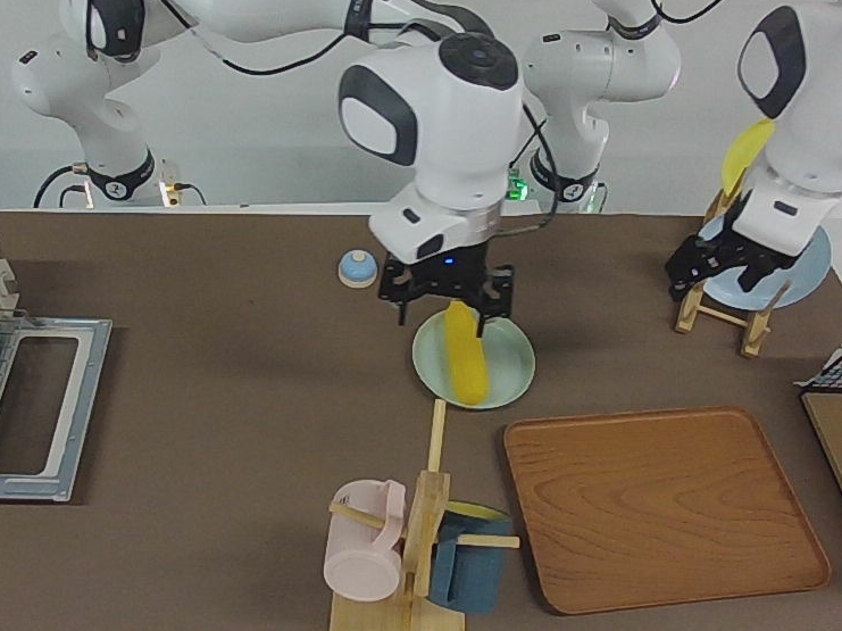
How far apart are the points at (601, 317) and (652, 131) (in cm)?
103.2
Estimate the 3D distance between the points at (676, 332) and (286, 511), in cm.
67.1
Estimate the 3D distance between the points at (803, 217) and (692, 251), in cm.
12.0
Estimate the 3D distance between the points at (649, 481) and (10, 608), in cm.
83.4
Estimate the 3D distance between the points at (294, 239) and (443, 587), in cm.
70.5
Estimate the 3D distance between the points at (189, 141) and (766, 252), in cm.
147.3
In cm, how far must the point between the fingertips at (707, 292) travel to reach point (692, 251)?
11.7
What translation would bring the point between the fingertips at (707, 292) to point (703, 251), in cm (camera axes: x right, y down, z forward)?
-5.5, -3.6, -9.7
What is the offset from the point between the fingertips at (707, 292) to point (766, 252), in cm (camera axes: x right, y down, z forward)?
-0.1, -3.2, -11.9
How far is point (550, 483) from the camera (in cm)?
94.2
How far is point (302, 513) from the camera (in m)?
0.920
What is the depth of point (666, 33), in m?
1.082
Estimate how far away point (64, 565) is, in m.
0.876
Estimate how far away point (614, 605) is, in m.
0.850
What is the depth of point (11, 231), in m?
1.207
